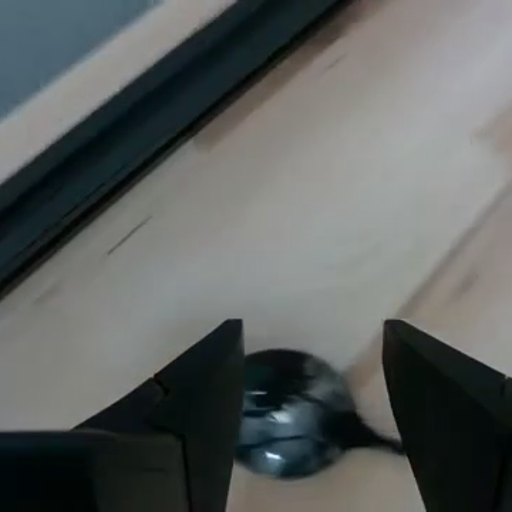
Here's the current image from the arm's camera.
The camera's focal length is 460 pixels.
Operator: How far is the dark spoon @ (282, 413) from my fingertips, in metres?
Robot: It measures 0.032 metres.
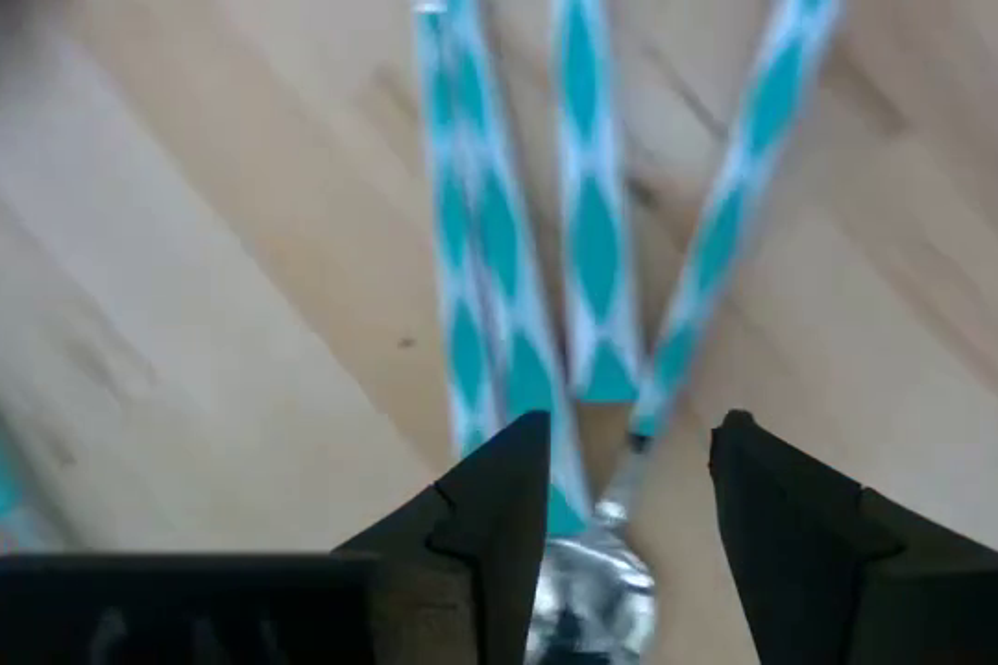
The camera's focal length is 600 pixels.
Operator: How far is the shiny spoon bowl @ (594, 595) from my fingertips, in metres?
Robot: It measures 0.052 metres.
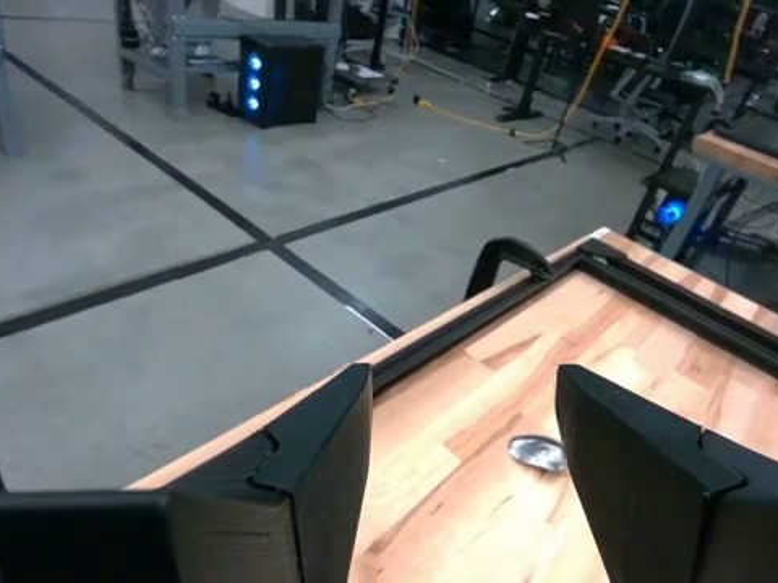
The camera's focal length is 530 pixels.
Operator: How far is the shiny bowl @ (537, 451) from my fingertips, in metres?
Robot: It measures 0.376 metres.
